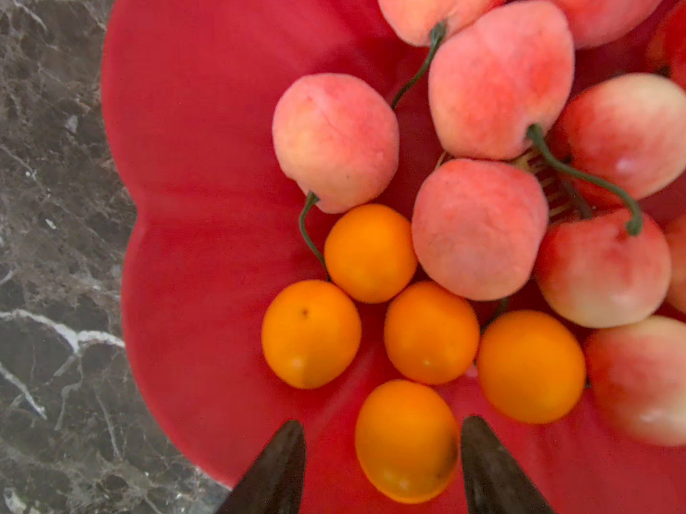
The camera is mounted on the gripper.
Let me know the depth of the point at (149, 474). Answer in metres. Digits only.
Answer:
0.180
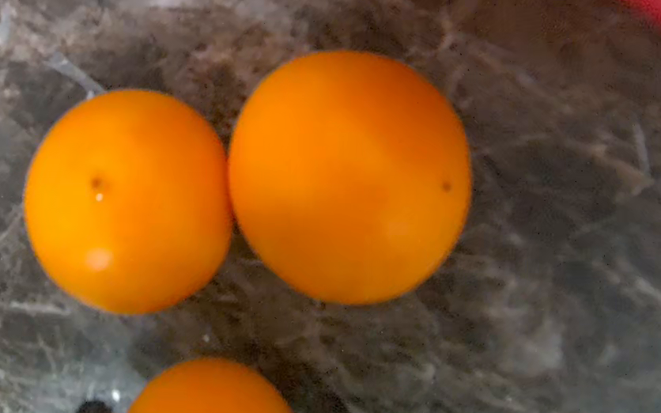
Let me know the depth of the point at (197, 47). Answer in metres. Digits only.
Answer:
0.091
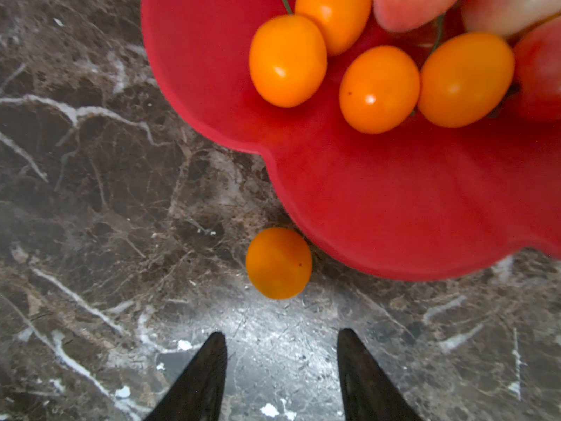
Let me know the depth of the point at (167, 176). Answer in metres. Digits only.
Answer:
0.147
